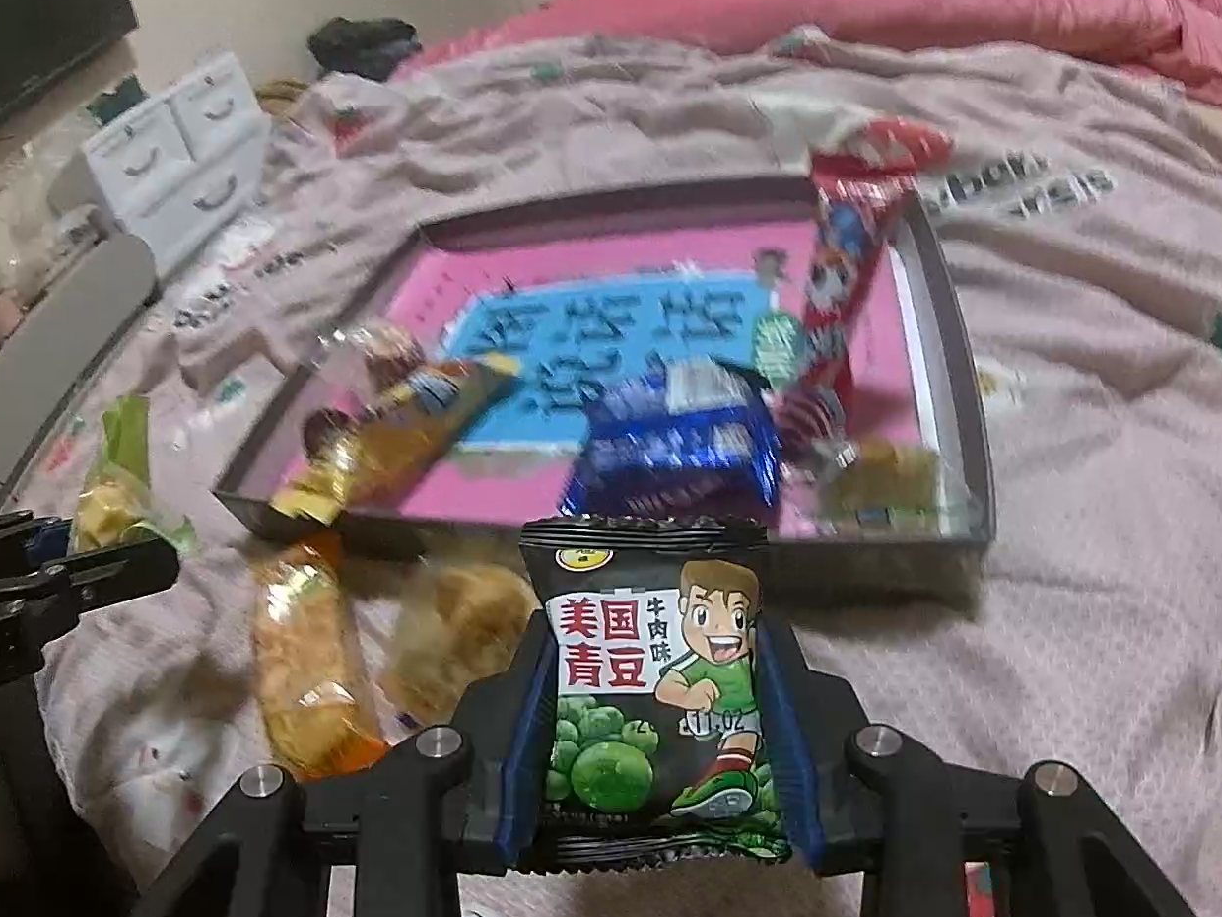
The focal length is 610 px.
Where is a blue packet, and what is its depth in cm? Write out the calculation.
Position in the image: (681, 436)
Edges: (587, 435), (777, 440)
Apparent span = √((777 − 587)² + (440 − 435)²) = 190 px
True span ≈ 6.2 cm
Distance = focal length × true span / apparent span = 610 × 6.2 / 190 = 19.9 cm
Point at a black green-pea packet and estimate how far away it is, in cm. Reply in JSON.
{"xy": [659, 770], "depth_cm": 9.2}
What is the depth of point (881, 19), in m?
0.507
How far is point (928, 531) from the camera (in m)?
0.145
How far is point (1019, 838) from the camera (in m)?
0.059
